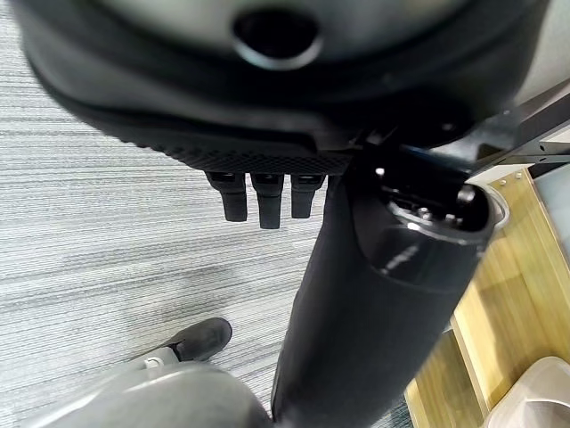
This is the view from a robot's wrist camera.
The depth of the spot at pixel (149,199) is 539 mm.
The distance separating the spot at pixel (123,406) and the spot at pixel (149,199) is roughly 501 mm.
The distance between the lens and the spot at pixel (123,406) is 110 mm.
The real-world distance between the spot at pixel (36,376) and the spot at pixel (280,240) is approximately 475 mm.
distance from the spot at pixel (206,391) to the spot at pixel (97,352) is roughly 468 mm
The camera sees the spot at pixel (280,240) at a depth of 615 mm.
